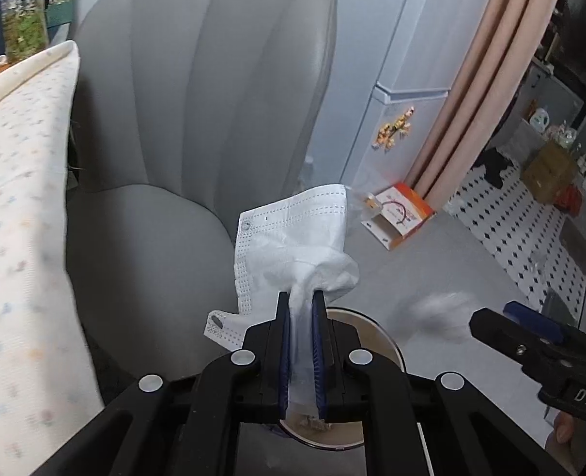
- Roughly how far is the white face mask located at (293, 250) from point (52, 270) in the actual scene? Round it. Reply in plain English.
- About 14 centimeters.
- Which is further off, point (416, 162) or the white face mask located at (293, 250)? Reply in plain English.
- It's point (416, 162).
- i need the depth for point (52, 270)
Round it. Reply in plain English.
- The camera is 13 centimeters from point (52, 270).
- distance from camera to point (123, 158)? Round it. Reply in plain English.
- 50 centimeters.
- What distance separates point (302, 249) from the camera? Round it. Reply in plain English.
- 13 centimeters or so.
- does point (159, 53) exceed 100 centimeters in distance from the camera
Answer yes or no.
- no
- How far is point (384, 74) from where the picture was taken? Round it. Reply in plain English.
- Point (384, 74) sits about 70 centimeters away.
- Give an estimate of the distance between point (445, 3) and point (384, 74). Round it. Reply in plain English.
- They're about 29 centimeters apart.
